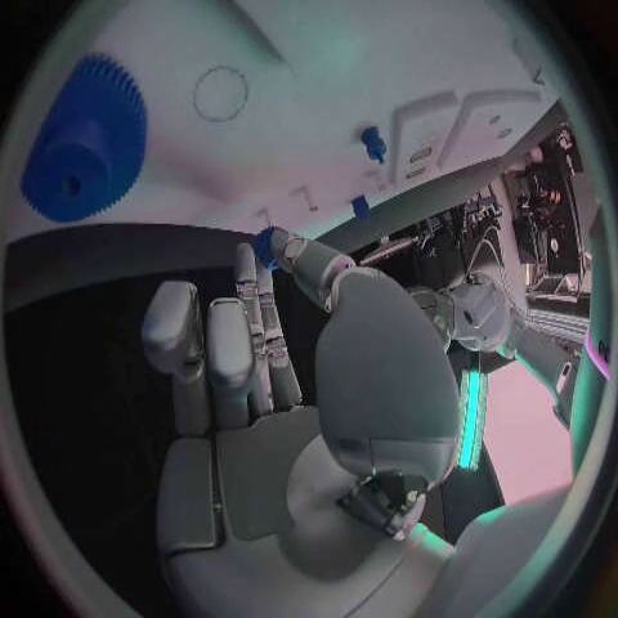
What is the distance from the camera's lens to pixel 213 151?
71mm

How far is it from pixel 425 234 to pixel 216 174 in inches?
56.52

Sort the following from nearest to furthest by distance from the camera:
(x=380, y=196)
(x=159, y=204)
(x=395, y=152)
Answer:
(x=159, y=204), (x=395, y=152), (x=380, y=196)

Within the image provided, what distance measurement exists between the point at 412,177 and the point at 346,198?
0.09 metres

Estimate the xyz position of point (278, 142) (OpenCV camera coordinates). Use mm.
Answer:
(-15, -80, 85)

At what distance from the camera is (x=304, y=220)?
0.710 feet

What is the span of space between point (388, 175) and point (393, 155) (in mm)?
41

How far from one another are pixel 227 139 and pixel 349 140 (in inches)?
3.32

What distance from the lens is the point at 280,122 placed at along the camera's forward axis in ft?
0.24

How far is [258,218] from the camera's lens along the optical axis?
0.17 meters

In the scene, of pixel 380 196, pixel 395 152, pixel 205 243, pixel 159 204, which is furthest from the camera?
pixel 380 196

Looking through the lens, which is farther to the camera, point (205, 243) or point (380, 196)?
point (380, 196)

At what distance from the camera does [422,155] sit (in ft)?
0.40

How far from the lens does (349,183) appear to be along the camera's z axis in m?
0.16

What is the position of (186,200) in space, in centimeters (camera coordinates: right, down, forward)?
(-8.0, -5.9, 9.3)

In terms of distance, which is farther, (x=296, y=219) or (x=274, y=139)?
(x=296, y=219)

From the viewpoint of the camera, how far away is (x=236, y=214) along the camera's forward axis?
0.458 ft

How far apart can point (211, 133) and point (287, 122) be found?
0.133 feet

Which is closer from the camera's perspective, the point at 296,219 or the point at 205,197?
the point at 205,197

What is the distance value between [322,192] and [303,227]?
0.08 metres

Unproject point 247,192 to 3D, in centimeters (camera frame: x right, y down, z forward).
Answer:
(-4.3, -7.2, 11.9)

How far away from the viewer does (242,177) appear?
3.98 inches

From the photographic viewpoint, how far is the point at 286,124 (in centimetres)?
7.5
